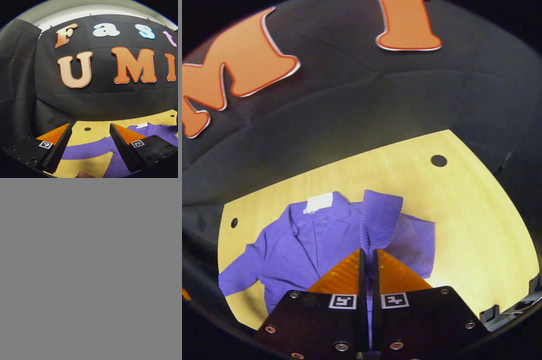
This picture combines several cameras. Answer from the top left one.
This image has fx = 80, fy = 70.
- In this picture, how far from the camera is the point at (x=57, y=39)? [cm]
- approximately 66.6 cm
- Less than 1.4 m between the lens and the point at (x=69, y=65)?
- yes
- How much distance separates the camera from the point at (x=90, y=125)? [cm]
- approximately 67.4 cm
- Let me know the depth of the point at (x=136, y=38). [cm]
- approximately 46.3 cm
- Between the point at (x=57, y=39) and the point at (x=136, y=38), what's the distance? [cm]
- approximately 80.6 cm
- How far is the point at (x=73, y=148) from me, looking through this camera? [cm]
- approximately 35.1 cm
